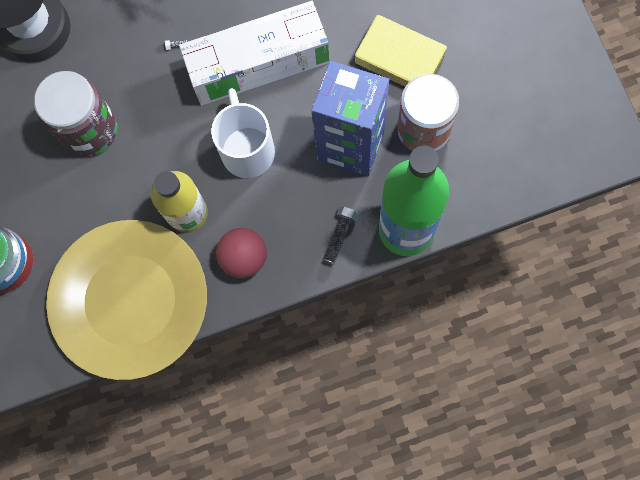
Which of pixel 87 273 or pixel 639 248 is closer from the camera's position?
pixel 87 273

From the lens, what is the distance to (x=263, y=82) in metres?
1.266

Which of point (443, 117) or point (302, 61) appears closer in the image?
point (443, 117)

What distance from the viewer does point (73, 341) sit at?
46.67 inches

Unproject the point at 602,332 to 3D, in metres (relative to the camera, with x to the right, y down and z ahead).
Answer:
(0.595, 0.195, 1.889)

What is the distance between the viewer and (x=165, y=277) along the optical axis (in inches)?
47.71

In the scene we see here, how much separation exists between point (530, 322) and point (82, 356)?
1046mm

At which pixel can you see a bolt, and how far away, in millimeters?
(340, 232), 1204 millimeters

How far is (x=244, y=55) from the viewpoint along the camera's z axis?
1.211 metres

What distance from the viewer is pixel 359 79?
3.508 ft

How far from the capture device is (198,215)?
1.188m

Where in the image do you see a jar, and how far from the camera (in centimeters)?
(75, 113), 114.6 centimeters

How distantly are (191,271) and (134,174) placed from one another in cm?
16.7

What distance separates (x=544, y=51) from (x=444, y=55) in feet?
0.469

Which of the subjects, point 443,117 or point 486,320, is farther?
point 486,320

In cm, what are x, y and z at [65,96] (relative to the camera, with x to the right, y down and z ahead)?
(-32.7, -18.4, 115.2)

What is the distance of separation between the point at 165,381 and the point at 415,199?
3.467ft

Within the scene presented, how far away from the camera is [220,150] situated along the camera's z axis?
1.160 metres

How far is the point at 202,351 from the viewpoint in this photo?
190.9 centimetres
